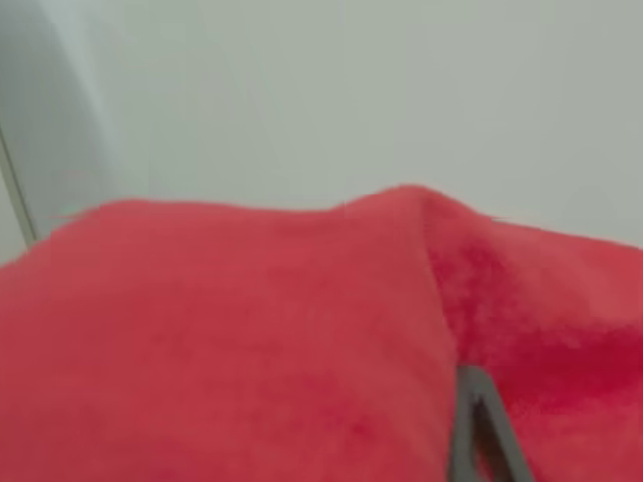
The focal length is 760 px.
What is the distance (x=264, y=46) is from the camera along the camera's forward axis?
0.762m

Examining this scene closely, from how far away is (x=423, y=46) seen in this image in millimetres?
623

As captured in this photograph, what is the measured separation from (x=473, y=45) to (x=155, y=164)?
0.451m

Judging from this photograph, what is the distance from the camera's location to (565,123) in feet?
1.798

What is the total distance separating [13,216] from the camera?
0.826 meters

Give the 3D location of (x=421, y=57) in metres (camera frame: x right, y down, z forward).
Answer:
(0.082, -0.150, 0.628)

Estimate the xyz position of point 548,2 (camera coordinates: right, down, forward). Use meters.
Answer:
(0.160, -0.169, 0.530)

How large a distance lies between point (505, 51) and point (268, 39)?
0.885 feet

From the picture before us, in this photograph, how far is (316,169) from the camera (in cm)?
76.8

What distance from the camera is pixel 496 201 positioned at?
614 millimetres

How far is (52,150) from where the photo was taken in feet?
2.899

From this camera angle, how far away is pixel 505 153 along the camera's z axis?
595 mm

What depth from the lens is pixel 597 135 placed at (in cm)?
53.2

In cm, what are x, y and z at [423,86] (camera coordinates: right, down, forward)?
(8.5, -12.8, 63.6)
